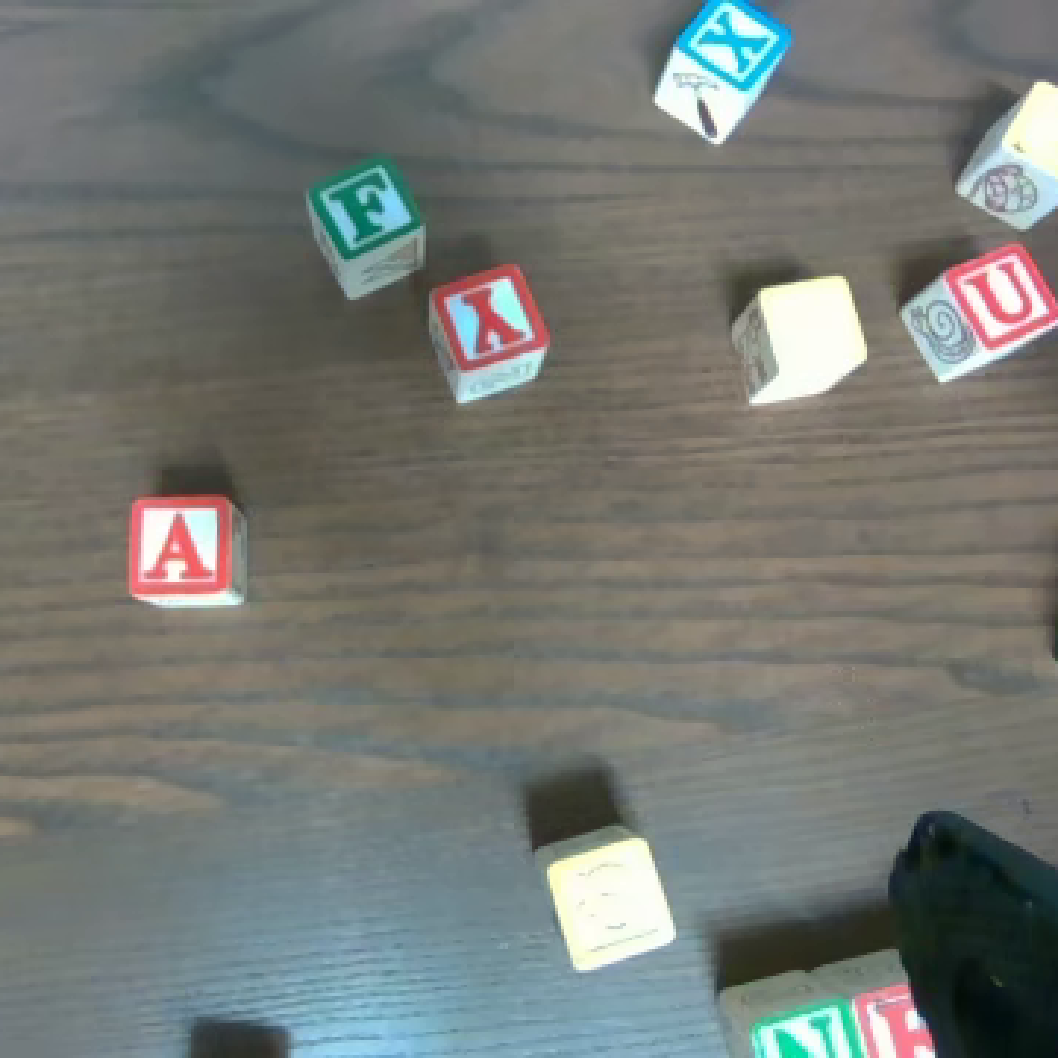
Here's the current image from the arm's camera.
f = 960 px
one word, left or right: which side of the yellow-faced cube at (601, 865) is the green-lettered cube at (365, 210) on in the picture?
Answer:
left
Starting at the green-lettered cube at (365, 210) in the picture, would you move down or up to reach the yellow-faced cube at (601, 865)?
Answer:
down
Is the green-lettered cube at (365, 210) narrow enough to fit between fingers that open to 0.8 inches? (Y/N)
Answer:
N
